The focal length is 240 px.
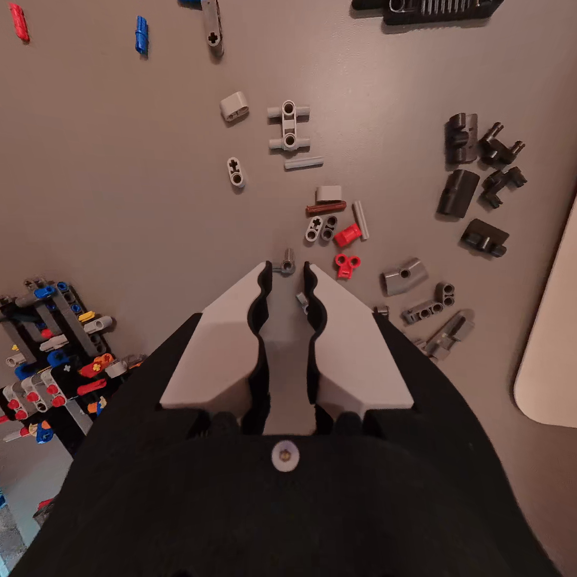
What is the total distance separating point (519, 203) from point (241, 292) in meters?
0.172

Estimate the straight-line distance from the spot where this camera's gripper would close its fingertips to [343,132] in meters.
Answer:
0.084

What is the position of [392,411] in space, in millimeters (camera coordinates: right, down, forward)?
(27, 32, 62)

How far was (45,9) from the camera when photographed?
5.31 inches

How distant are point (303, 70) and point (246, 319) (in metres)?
0.144

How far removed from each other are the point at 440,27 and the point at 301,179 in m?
0.104

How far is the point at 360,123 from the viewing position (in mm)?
140

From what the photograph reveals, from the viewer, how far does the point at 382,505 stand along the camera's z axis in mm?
43

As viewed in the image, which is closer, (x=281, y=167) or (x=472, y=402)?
(x=281, y=167)

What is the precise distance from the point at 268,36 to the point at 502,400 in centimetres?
27.5

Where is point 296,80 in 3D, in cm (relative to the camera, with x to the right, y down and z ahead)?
(0.4, -11.8, 13.7)

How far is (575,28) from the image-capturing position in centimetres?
12.5

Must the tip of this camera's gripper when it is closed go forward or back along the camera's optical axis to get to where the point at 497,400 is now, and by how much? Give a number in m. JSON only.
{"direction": "forward", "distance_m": 0.019}

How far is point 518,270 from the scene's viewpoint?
0.153m

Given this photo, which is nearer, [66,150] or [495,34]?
[495,34]

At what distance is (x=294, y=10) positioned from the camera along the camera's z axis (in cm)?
13.0

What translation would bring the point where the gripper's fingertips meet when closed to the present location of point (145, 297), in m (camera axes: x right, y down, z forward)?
(-0.101, 0.021, 0.016)

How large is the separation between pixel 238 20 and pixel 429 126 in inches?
4.75

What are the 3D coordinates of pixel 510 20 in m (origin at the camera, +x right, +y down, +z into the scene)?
(0.115, -0.140, 0.126)

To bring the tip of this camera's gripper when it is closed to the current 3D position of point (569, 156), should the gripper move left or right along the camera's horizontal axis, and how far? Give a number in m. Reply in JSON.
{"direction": "right", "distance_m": 0.159}

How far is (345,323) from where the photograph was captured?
3.51 inches

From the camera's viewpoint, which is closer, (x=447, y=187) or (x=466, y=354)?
(x=447, y=187)

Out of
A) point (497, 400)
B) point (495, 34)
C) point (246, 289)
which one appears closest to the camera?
point (246, 289)

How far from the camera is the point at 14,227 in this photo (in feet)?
0.531

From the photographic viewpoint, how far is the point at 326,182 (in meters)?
0.148

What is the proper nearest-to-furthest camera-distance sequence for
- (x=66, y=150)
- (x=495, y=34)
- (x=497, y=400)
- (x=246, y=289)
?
(x=246, y=289) → (x=495, y=34) → (x=66, y=150) → (x=497, y=400)

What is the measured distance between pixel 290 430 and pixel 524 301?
0.602 feet
